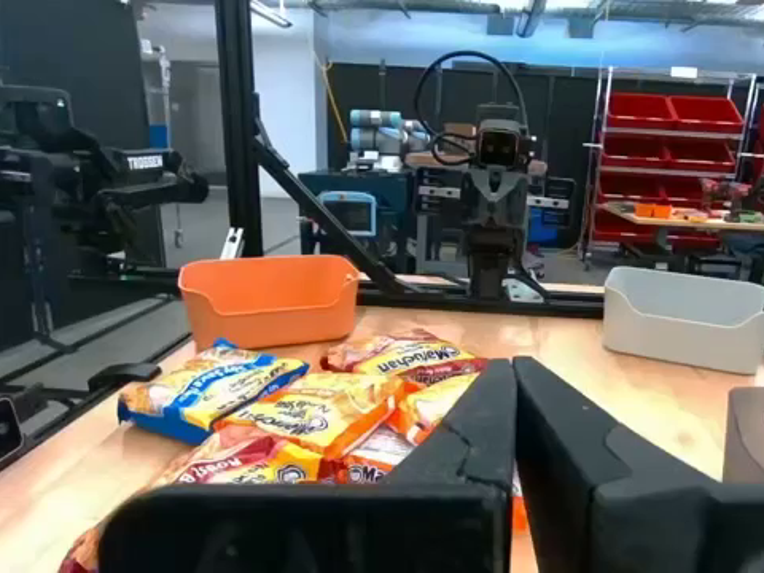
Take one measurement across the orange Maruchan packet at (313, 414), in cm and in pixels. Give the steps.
Physical size ≈ 12.0 cm
Edges: (238, 409), (385, 419)
Apparent size = √((385 − 238)² + (419 − 409)²) = 147 px
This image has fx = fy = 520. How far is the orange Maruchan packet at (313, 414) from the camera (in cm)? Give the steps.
Depth = focal length × physical size ÷ apparent size = 520 × 12.0 ÷ 147 = 42.4 cm
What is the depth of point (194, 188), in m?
0.79
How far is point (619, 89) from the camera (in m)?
4.50
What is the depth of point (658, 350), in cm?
61.8
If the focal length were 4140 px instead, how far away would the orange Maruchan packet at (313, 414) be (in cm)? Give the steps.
Depth = focal length × physical size ÷ apparent size = 4140 × 12.0 ÷ 147 = 338.0 cm
